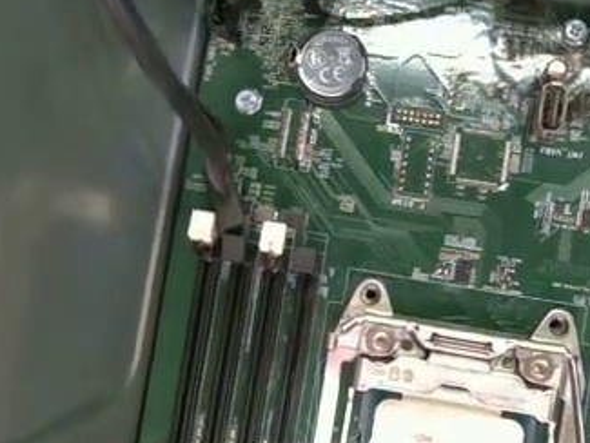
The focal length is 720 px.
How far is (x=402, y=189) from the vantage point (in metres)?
0.208

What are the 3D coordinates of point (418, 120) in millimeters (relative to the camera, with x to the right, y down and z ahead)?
(36, -29, 208)

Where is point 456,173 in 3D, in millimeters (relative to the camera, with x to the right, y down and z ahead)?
(47, -14, 206)

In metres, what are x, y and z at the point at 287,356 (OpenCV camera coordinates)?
(-0.002, 0.039, 0.206)

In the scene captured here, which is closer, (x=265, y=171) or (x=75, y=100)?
(x=75, y=100)

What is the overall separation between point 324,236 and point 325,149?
2.5 centimetres

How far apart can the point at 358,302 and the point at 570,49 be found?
9.5 centimetres

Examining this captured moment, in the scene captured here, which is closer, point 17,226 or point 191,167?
point 17,226

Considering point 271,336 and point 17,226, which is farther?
point 271,336

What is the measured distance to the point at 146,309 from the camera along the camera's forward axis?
0.213m

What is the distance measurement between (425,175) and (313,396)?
0.235ft

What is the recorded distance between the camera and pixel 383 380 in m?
0.198

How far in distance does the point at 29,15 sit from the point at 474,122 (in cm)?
12.5

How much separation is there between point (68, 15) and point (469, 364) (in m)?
0.132

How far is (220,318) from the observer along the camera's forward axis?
20.7cm

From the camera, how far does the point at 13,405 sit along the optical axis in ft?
0.486

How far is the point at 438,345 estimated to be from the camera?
195mm

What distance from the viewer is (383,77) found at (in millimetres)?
210

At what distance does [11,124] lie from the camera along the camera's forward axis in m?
0.130

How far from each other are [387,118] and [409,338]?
0.208 ft

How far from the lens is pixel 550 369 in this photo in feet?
0.635
